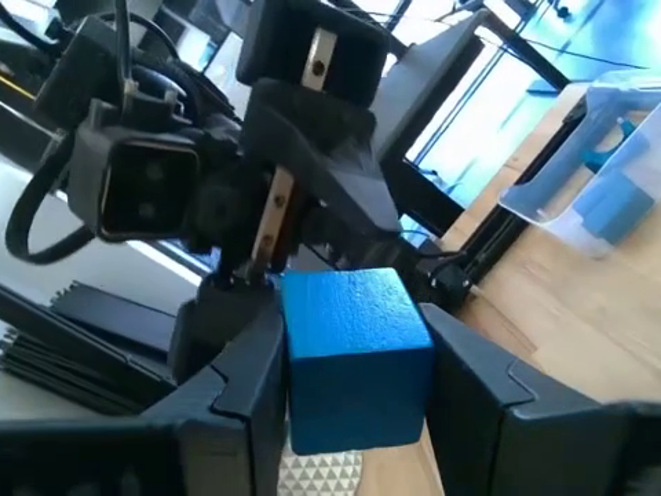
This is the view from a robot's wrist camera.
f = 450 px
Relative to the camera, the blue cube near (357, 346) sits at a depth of 86 millimetres.
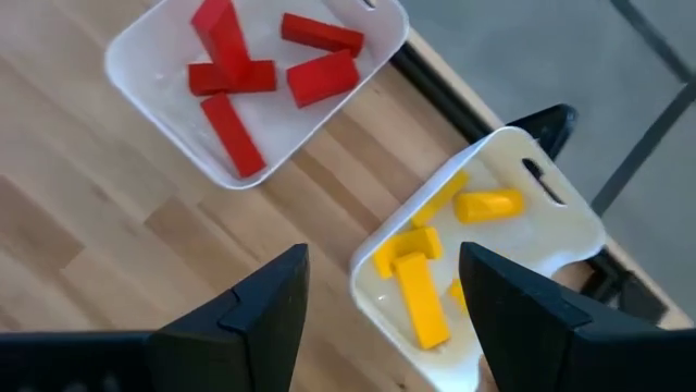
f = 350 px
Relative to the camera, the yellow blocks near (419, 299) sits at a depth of 339 millimetres.
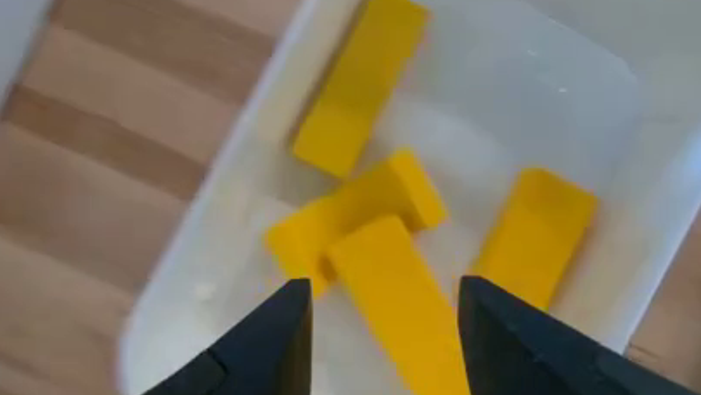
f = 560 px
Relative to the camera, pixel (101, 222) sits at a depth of 227 millimetres.
